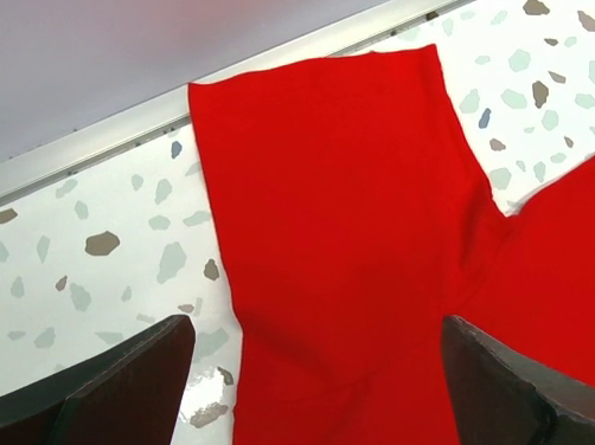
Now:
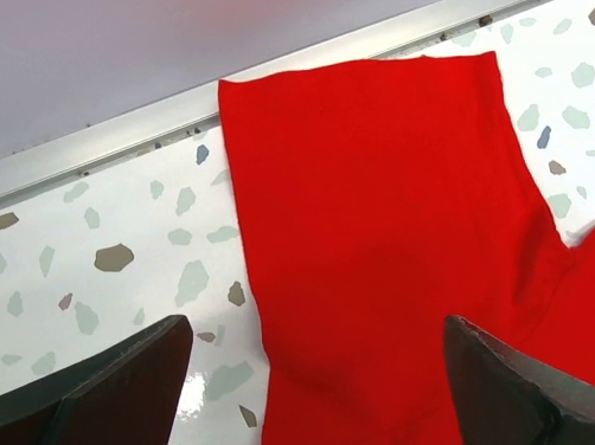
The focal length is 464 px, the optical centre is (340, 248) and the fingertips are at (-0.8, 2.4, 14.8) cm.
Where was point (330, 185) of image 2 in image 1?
[292, 171]
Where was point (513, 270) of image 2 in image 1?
[458, 238]
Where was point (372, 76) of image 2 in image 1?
[327, 72]
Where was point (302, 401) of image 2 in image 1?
[273, 361]
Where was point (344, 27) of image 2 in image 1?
[303, 29]
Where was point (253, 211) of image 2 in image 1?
[224, 199]
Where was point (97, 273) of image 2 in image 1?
[88, 258]
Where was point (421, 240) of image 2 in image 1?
[374, 216]
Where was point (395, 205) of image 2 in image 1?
[350, 186]
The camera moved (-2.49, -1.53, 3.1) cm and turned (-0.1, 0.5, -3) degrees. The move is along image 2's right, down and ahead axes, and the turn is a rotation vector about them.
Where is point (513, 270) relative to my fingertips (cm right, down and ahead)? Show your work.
Match in image 1: (458, 238)
Lens distortion: small
With the camera's turn undone = (458, 238) rotated by (0.1, -0.5, 3) degrees = (454, 243)
Shift in x = 454 - 513 = -59 px
Pixels from centre = 454 - 340 = 114 px
Depth = (focal length × move right - pixels from centre × move ahead) / shift = (464 × (-2.49) - 114 × 3.1) / (-59) = (-1155.36 - 353.4) / (-59) = -1508.76 / (-59) = 25.6 cm
Right of the camera = (x - centre x) × depth / focal length = (513 - 340) × 25.6 / 464 = 9.5 cm
Down from the camera = (y - centre y) × depth / focal length = (270 - 248) × 25.6 / 464 = 1.2 cm
From the fingertips = (right, down, depth) - fingertips = (9.5, 1.2, 25.6) - (-0.8, 2.4, 14.8) = (10.3, -1.2, 10.8) cm
Between the fingers? no
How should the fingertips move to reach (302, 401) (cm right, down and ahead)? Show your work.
Match in image 1: (273, 361)
Lens distortion: small
With the camera's turn undone = (273, 361) rotated by (0.1, -0.5, 3) degrees = (263, 357)
Shift in y = 357 - 401 = -44 px
Pixels from centre = 357 - 248 = 109 px
Depth = (focal length × move down - pixels from centre × move ahead) / shift = (464 × (-1.53) - 109 × 3.1) / (-44) = (-709.92 - 337.9) / (-44) = -1047.82 / (-44) = 23.8 cm
Right of the camera = (x - centre x) × depth / focal length = (302 - 340) × 23.8 / 464 = -1.9 cm
Down from the camera = (y - centre y) × depth / focal length = (401 - 248) × 23.8 / 464 = 7.8 cm
From the fingertips = (right, down, depth) - fingertips = (-1.9, 7.8, 23.8) - (-0.8, 2.4, 14.8) = (-1.1, 5.4, 9.0) cm
Between the fingers? no
